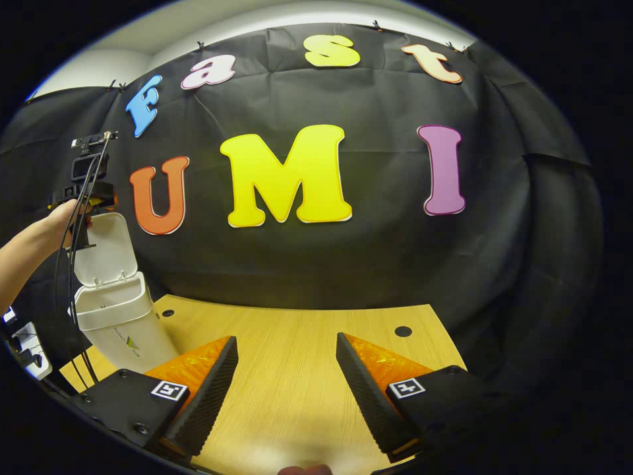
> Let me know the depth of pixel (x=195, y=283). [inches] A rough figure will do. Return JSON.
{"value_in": 27}
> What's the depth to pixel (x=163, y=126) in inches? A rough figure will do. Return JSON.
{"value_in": 21}
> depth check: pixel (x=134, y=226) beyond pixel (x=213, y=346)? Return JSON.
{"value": true}
